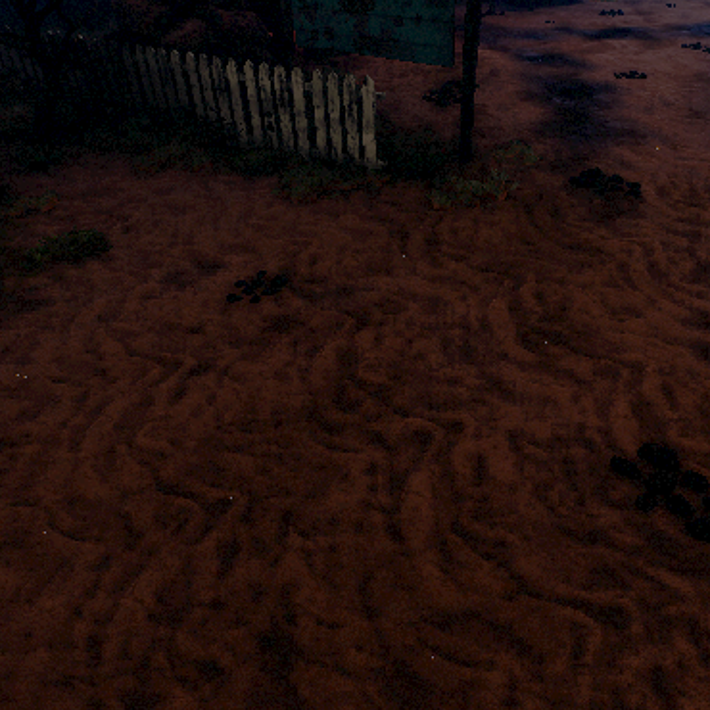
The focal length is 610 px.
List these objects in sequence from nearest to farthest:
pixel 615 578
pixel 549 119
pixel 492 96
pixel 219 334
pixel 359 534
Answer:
1. pixel 615 578
2. pixel 359 534
3. pixel 219 334
4. pixel 549 119
5. pixel 492 96

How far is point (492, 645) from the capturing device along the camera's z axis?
2.49m

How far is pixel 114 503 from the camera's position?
331 centimetres

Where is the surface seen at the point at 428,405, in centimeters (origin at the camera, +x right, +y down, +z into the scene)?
(48, 33, 381)

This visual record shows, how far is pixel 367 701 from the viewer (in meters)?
2.33

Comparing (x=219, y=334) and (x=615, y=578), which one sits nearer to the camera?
(x=615, y=578)

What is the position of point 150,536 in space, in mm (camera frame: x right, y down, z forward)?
(-999, 909, 3096)

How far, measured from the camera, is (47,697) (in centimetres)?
248

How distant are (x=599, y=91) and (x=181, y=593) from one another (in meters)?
10.3

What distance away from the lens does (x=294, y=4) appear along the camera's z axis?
808cm

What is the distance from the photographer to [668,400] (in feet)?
12.1

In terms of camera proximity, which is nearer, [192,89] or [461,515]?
[461,515]

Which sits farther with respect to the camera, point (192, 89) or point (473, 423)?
point (192, 89)

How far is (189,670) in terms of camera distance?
8.24 feet

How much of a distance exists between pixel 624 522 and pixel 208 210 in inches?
204

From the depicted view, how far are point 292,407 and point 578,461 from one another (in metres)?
1.74

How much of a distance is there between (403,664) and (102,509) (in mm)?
1792

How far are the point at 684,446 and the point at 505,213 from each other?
3.43 metres

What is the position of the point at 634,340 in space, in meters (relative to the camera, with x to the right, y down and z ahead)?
(2.00, -0.09, 4.23)

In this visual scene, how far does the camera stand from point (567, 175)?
6989 millimetres

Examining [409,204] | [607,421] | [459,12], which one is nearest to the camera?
[607,421]

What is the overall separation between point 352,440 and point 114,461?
134 cm

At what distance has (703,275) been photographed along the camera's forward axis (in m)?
4.97
